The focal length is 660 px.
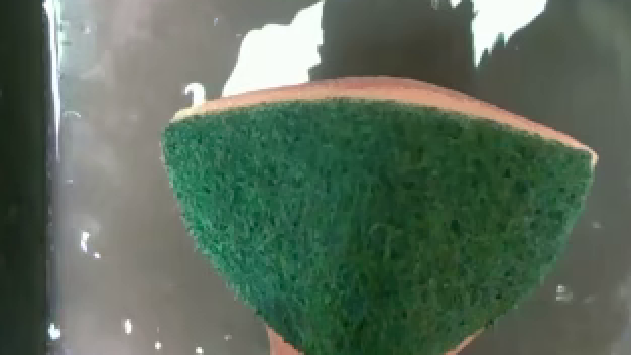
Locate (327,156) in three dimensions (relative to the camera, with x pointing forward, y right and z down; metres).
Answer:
(0.084, 0.002, -0.003)

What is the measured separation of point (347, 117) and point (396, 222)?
0.015 meters

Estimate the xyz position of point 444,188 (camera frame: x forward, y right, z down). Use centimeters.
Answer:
(8.3, 1.7, 0.1)

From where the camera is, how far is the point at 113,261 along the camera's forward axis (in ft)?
0.584

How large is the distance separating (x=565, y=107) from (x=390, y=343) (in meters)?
0.101

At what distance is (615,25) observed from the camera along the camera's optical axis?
0.153 meters

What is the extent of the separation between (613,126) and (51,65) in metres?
0.142

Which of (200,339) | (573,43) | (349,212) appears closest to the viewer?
(349,212)

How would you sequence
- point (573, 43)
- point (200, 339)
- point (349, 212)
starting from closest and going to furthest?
point (349, 212) < point (573, 43) < point (200, 339)

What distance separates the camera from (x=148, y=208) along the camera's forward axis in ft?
0.571

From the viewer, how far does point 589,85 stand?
0.157 m

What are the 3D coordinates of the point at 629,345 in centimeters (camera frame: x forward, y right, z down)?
(17.0, 8.4, 4.5)

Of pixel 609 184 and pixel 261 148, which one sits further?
pixel 609 184

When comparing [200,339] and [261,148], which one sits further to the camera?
[200,339]

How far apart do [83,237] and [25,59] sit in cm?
4.8

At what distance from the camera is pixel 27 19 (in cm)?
15.9

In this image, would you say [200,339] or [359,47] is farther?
[200,339]

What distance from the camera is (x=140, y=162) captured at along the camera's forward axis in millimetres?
171

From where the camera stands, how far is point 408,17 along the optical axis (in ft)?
0.517

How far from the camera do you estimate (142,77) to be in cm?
16.7

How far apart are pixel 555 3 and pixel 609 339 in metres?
0.089

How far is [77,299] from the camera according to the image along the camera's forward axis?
0.181 metres

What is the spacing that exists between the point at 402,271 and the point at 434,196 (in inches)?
0.40
